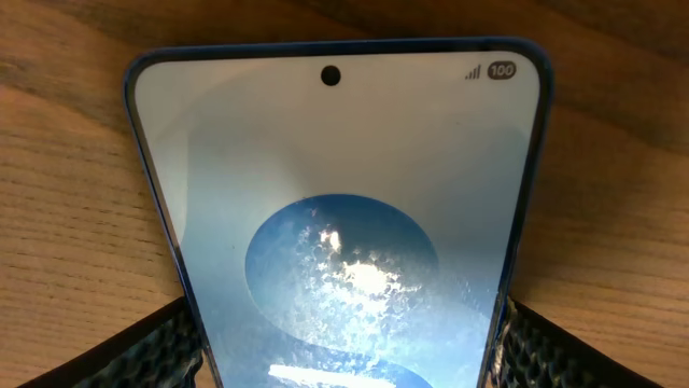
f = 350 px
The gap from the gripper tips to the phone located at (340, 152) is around 51 millimeters.
